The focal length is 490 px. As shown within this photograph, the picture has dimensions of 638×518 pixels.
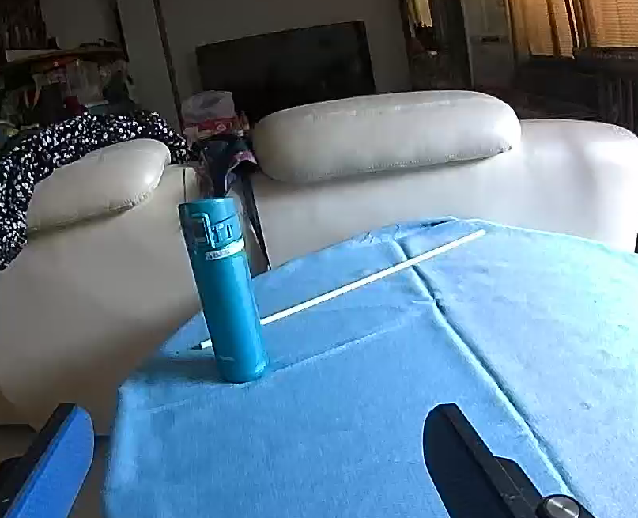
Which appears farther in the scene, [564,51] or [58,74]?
[564,51]

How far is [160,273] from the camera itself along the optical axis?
95.0cm

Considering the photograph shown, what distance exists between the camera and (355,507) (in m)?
0.385

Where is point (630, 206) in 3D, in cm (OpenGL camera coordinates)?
(73.5, 12.9, -96.4)

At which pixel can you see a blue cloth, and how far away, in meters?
(533, 370), 0.524 meters

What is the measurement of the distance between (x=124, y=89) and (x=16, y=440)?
334.9 centimetres

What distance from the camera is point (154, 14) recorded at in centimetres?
420.8

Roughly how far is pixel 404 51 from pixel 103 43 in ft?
9.926

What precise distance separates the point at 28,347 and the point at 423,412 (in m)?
0.973

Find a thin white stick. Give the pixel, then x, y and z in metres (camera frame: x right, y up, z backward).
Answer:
(374, 277), at (0.091, -0.031, -0.789)

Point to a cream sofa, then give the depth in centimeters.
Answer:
(414, 156), 88.9 centimeters

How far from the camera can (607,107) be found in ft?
7.720

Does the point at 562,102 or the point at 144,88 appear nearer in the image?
the point at 562,102

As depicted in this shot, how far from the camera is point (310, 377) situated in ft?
1.868

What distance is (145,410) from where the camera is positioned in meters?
0.534

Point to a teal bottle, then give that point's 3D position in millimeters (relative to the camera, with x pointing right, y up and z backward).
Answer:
(228, 290), at (-100, -35, -533)

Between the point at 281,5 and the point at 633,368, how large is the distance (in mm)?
4714

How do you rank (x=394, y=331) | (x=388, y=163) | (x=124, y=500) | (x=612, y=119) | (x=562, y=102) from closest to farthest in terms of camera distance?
(x=124, y=500) < (x=394, y=331) < (x=388, y=163) < (x=612, y=119) < (x=562, y=102)

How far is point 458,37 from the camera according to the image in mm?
4380

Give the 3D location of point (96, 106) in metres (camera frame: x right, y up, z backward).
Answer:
(-1.615, 1.153, -3.193)

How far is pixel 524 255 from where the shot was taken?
800 millimetres
